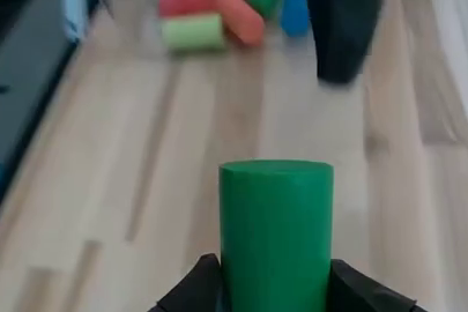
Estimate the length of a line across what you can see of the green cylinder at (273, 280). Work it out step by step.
Actual span ≈ 2.6 cm
Opposite edges: (225, 280), (327, 280)
Span in pixels = 327 - 225 = 102 px
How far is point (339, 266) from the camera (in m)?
0.097
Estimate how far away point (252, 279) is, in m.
0.092
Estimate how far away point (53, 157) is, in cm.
36.2
